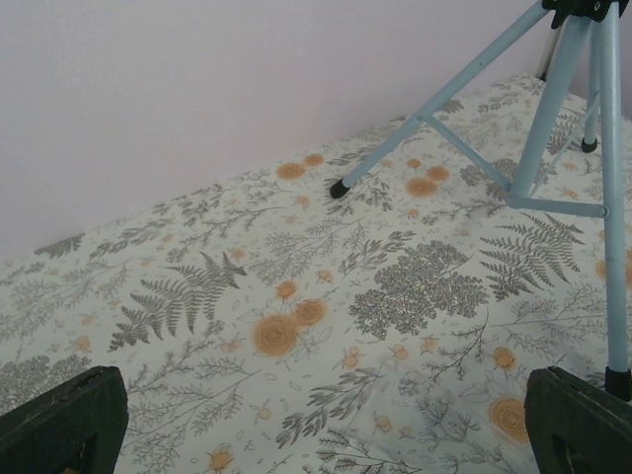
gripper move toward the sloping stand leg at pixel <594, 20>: 0.201 m right, then 0.084 m up, then 0.286 m forward.
